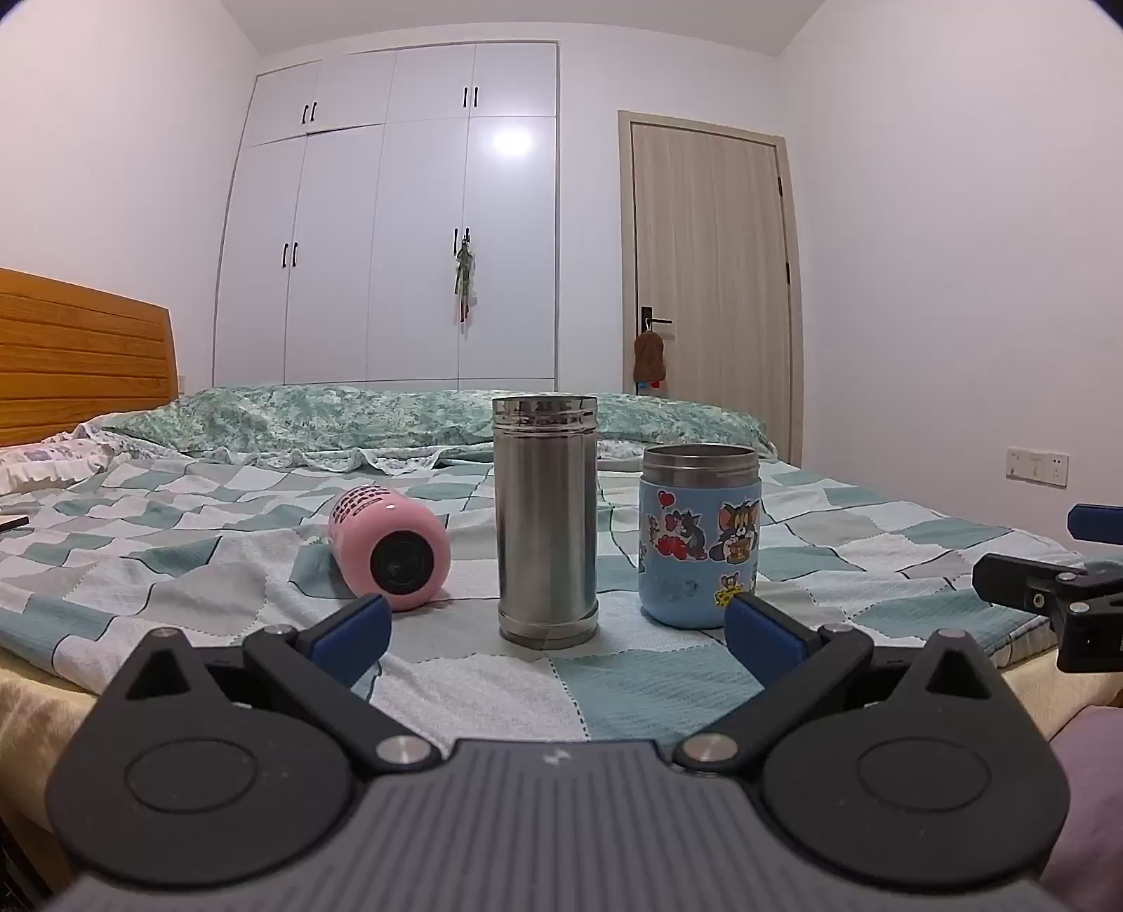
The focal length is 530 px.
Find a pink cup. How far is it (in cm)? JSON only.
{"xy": [390, 555], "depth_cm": 34.2}
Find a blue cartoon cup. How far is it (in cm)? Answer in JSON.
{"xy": [699, 537], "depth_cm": 31.3}
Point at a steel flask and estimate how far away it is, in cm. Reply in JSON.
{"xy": [546, 520], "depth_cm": 30.3}
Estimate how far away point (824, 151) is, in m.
1.98
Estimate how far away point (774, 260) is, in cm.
235.5
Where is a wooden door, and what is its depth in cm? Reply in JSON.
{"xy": [709, 281], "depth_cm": 234.6}
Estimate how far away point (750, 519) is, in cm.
31.9
